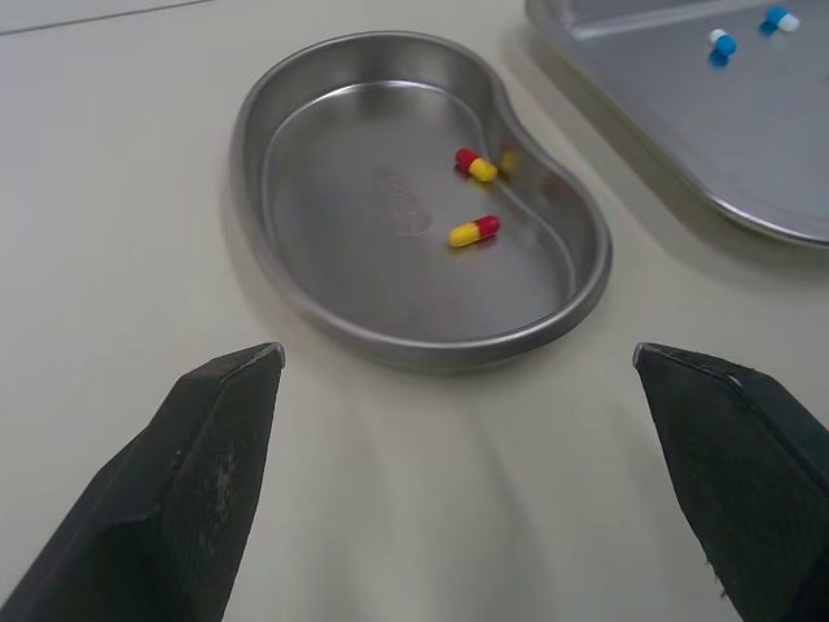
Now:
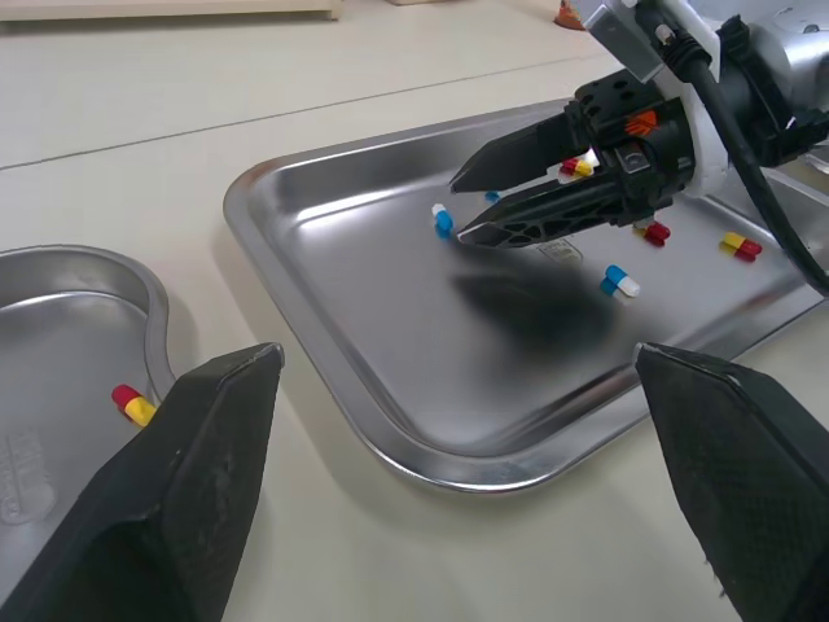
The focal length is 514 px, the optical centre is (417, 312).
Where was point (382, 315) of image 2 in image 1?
[675, 122]
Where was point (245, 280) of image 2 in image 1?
[540, 83]
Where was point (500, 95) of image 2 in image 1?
out of view
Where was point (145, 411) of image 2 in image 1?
[490, 170]
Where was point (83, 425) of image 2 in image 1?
[438, 175]
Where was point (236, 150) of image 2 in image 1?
out of view
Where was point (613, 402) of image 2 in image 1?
out of view
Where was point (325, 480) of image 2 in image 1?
[647, 238]
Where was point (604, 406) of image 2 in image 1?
out of view
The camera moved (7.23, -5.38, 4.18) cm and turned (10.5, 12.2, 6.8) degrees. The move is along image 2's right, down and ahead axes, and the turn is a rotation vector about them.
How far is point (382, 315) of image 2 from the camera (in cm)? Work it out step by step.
In image 1: (675, 122)
Lens distortion: small
Corrected for the turn = (675, 122) rotated by (-10.5, -12.2, -6.8) degrees = (525, 214)
Parallax in x = 525 − 382 = 143 px
Pixels from centre = 525 − 417 = 108 px
Depth = (focal length × move right − pixels from centre × move ahead) ÷ parallax = (514 × 7.23 − 108 × 4.18) ÷ 143 = (3716.22 − 451.44) ÷ 143 = 3264.78 ÷ 143 = 22.8 cm
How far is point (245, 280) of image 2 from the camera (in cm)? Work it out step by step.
In image 1: (540, 83)
Lens distortion: small
Corrected for the turn = (540, 83) rotated by (-10.5, -12.2, -6.8) degrees = (404, 187)
Parallax in x = 404 − 245 = 159 px
Pixels from centre = 404 − 417 = -13 px
Depth = (focal length × move right − pixels from centre × move ahead) ÷ parallax = (514 × 7.23 − (-13) × 4.18) ÷ 159 = (3716.22 − (-54.34)) ÷ 159 = 3770.56 ÷ 159 = 23.7 cm
